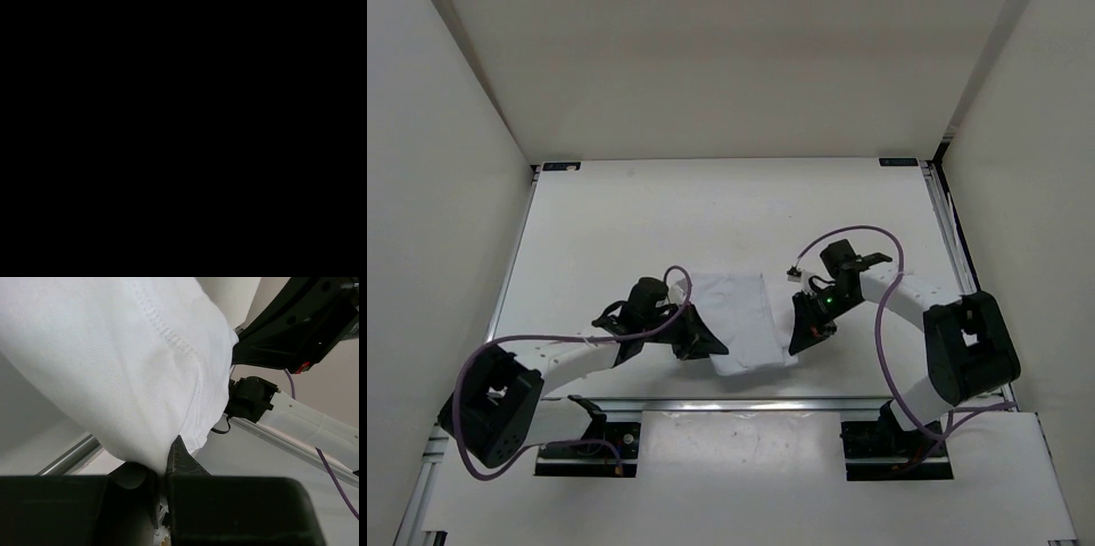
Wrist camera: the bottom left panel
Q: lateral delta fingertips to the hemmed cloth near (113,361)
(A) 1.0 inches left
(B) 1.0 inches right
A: A
